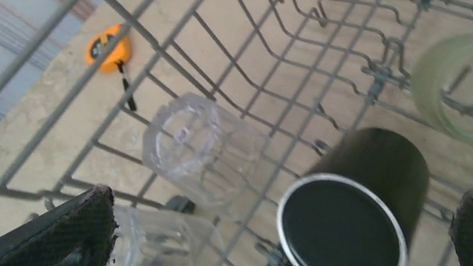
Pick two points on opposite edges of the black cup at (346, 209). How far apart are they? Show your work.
Physical size ≈ 7.6 cm
Endpoints: (286, 192), (414, 228)
Apparent size = sqrt((414 - 286)^2 + (228 - 192)^2) = 133 px
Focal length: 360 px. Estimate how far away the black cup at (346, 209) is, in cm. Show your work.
Depth = focal length * physical size / apparent size = 360 * 7.6 / 133 = 20.6 cm
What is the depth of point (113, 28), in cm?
49.7
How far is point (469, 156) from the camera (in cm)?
31.8
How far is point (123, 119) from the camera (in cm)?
44.5
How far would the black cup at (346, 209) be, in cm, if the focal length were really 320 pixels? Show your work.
Depth = focal length * physical size / apparent size = 320 * 7.6 / 133 = 18.3 cm
